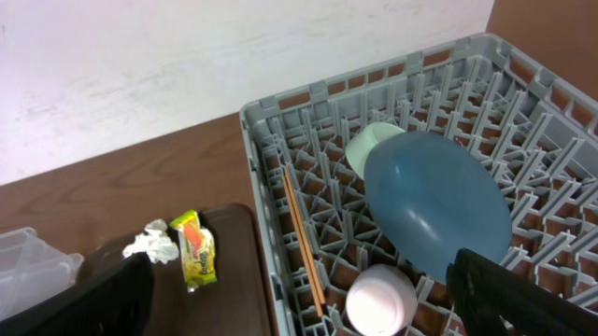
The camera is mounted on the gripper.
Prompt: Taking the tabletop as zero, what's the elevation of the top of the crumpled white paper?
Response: It reaches 5 cm.

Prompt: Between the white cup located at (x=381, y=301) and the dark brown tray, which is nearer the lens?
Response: The white cup sits closer.

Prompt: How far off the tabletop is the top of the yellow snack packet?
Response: Its top is 3 cm up.

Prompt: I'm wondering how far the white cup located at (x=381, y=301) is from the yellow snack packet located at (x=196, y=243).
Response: Best guess: 31 cm.

